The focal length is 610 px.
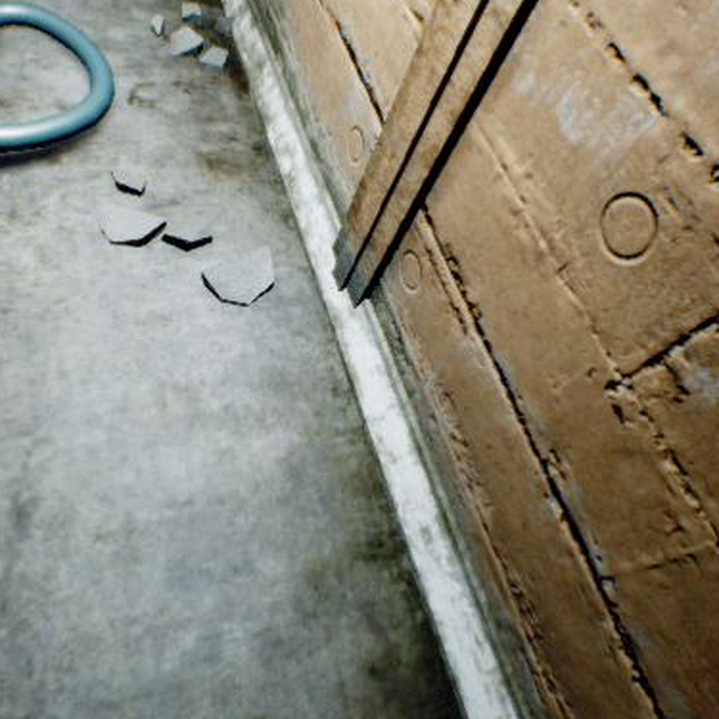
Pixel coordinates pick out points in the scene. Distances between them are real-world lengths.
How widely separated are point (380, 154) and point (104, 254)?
1.01 metres

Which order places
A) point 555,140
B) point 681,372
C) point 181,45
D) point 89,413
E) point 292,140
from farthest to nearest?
point 181,45 → point 292,140 → point 89,413 → point 555,140 → point 681,372

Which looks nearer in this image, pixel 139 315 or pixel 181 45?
pixel 139 315

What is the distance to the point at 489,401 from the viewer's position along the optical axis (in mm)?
1544

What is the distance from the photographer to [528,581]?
153 cm

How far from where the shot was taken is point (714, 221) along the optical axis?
968 millimetres

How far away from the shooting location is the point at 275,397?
1965 millimetres

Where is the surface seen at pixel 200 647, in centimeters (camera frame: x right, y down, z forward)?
(-41, 72, 158)

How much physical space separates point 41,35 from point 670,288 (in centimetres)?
266

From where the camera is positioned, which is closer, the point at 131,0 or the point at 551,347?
the point at 551,347

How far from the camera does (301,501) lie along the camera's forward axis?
1.84m

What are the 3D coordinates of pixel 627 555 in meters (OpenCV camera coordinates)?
(0.48, 0.35, 1.24)

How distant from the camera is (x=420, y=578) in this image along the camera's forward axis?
1.81 m

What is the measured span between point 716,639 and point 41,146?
7.52 ft

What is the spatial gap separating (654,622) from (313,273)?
1451 mm

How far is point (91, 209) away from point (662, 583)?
1970 millimetres

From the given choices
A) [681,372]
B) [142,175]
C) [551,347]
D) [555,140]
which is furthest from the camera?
[142,175]

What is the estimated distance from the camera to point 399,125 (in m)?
1.59

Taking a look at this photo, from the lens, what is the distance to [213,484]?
1.78 m

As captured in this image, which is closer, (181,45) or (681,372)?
(681,372)

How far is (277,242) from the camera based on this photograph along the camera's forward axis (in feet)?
7.43

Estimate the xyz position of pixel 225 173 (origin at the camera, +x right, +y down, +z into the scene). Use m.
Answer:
(-0.54, -0.75, 2.35)

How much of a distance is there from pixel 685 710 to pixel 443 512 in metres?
0.71
